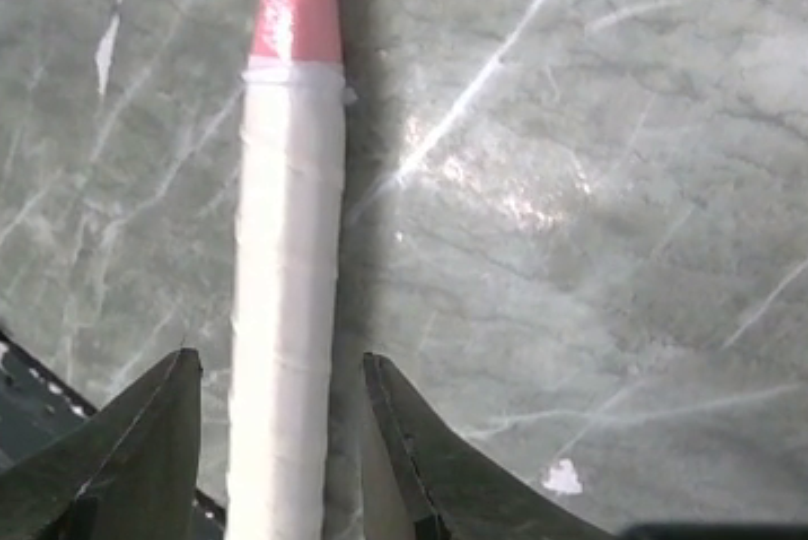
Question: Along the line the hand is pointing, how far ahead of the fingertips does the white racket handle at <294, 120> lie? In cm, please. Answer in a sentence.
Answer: I'd say 7.6 centimetres.

